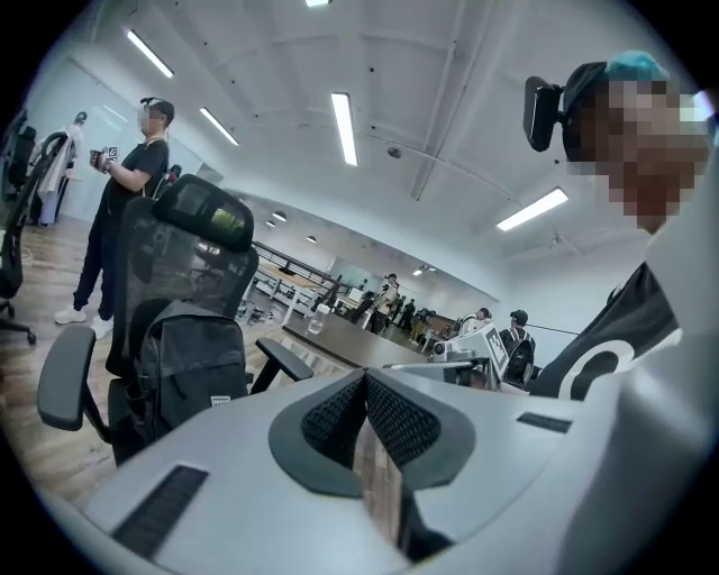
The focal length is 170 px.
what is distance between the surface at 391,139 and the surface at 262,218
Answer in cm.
473.8cm
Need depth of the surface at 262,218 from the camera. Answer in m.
5.042m
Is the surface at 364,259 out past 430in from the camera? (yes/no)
no
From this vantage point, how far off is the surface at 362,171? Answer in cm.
329.9cm
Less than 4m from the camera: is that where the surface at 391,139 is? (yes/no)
yes
